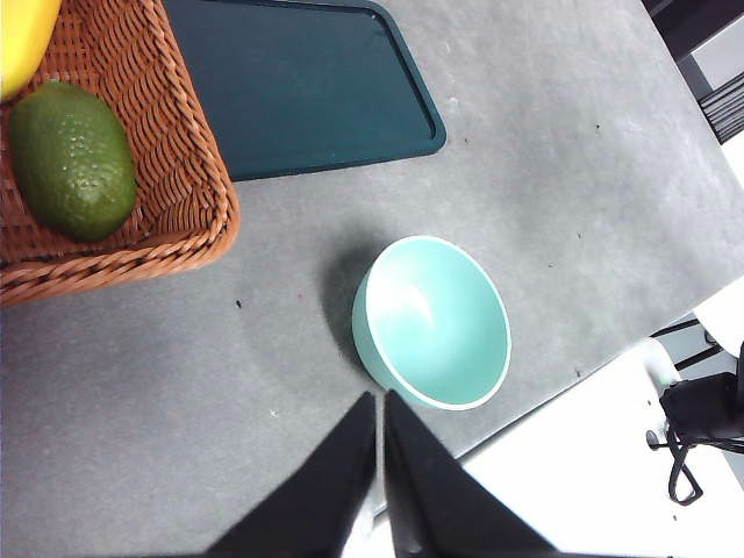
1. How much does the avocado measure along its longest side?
approx. 3 inches
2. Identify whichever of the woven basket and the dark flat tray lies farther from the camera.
the dark flat tray
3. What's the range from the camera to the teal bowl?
approx. 17 inches
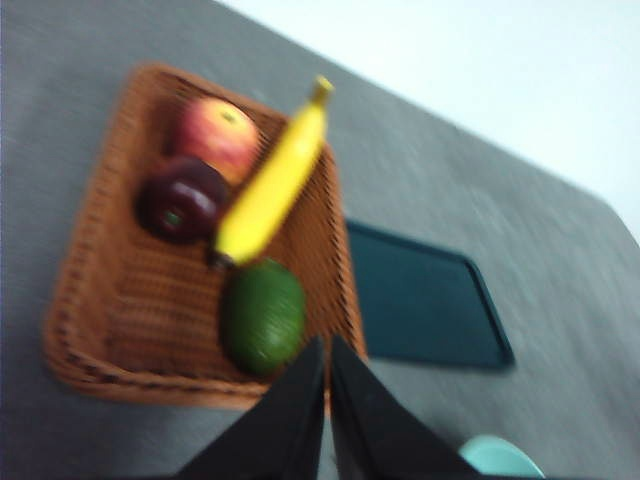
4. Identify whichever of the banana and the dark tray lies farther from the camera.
the dark tray
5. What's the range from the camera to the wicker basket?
approx. 12 inches
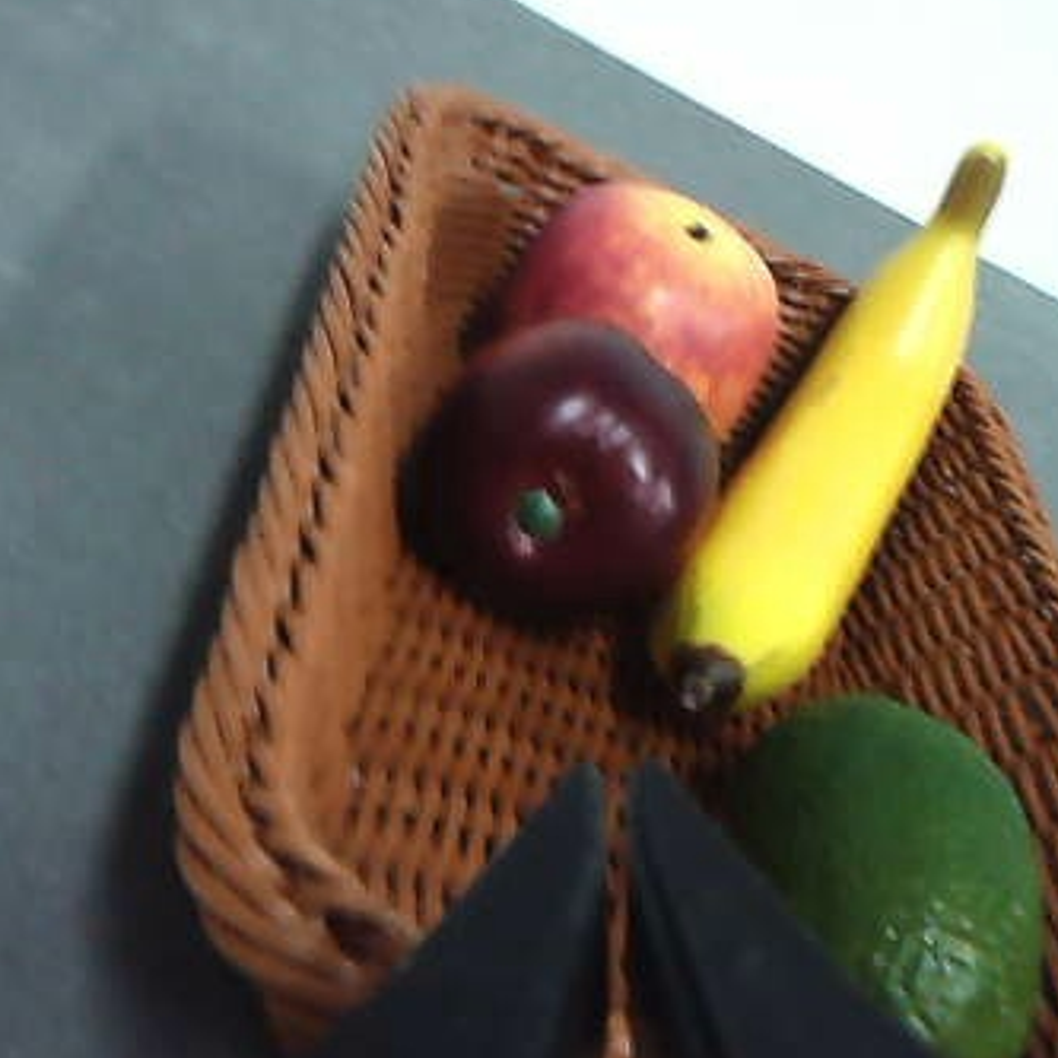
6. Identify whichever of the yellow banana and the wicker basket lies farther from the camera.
the yellow banana
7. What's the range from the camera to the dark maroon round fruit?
approx. 11 inches
